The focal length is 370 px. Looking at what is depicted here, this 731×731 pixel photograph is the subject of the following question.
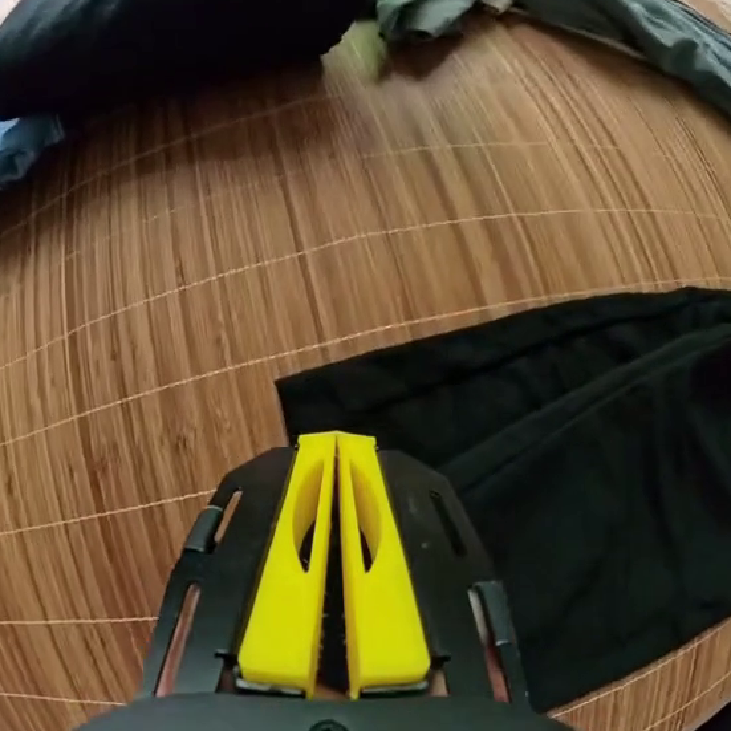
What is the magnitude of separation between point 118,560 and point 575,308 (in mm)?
251

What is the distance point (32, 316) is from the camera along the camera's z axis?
159 millimetres

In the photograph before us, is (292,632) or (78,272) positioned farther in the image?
(78,272)

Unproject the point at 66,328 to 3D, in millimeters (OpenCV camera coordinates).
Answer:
(-152, -27, 158)

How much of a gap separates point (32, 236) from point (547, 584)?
0.341 m

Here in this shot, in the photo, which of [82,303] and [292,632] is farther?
[82,303]

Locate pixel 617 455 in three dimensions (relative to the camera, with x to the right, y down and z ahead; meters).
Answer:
(0.122, 0.037, 0.155)

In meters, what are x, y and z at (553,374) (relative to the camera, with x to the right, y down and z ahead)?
(0.086, 0.001, 0.161)

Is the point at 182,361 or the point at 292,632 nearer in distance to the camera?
the point at 292,632

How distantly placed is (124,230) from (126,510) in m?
0.143

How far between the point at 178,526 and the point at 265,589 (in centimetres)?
10.4

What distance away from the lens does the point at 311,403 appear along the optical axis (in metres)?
0.153

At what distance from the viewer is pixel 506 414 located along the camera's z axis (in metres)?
0.157

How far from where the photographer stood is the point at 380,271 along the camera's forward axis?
16.8 centimetres

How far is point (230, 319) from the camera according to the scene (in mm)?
161

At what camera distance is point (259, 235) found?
0.170m

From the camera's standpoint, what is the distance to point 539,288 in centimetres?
17.1

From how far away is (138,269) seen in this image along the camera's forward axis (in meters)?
0.164

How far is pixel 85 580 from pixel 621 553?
10.76 inches

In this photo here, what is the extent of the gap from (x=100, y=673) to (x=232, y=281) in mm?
221

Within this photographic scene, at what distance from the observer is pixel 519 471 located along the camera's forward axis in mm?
151
